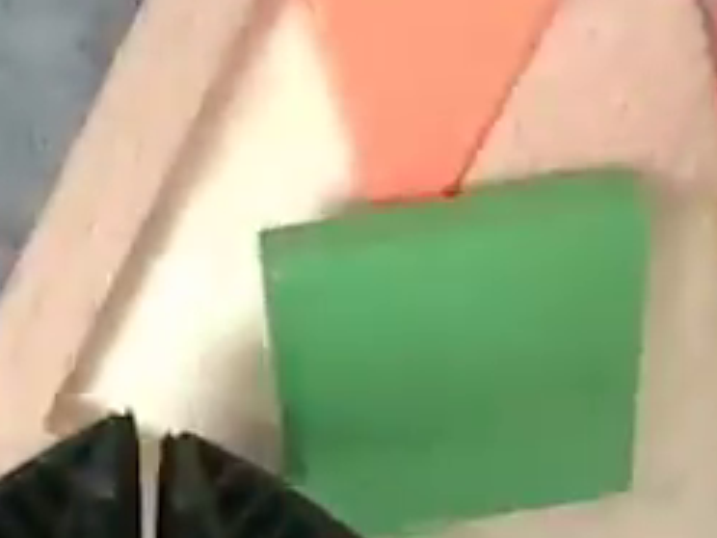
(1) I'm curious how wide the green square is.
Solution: 3.8 centimetres
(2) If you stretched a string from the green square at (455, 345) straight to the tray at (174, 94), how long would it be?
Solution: 3.9 centimetres
